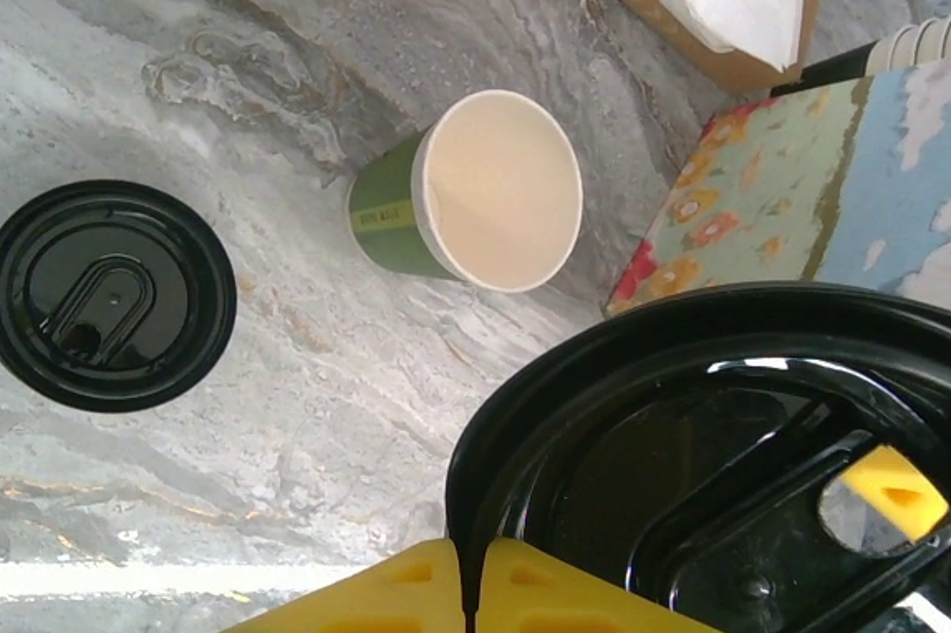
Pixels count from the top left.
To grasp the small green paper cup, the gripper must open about 11 cm.
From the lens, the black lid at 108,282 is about 26 cm away.
